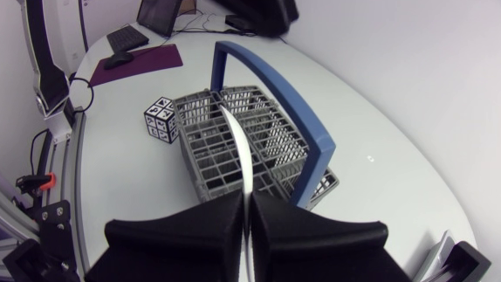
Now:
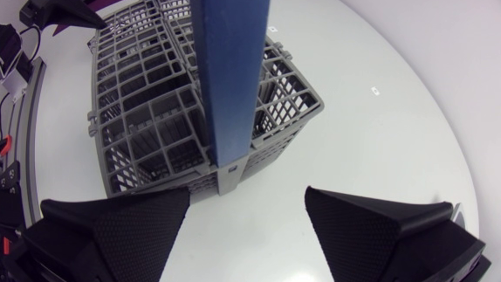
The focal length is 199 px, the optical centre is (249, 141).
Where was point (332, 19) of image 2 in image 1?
[334, 100]
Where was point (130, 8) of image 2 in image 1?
[198, 95]
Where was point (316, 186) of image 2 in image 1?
hidden
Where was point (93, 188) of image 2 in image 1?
hidden
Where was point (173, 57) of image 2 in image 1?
[252, 150]
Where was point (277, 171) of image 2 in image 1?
hidden
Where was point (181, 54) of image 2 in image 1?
[255, 148]
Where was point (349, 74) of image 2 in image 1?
[349, 148]
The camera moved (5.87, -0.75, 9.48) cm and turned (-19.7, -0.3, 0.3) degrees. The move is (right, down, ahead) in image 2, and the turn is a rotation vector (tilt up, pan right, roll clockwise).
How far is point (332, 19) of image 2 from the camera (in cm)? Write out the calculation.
Same point in image 1: (334, 100)
Lens distortion: too large to triangulate
Depth ≈ 41.6 cm
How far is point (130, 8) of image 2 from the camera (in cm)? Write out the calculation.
Same point in image 1: (198, 95)
Lens distortion: too large to triangulate
Depth ≈ 16.0 cm
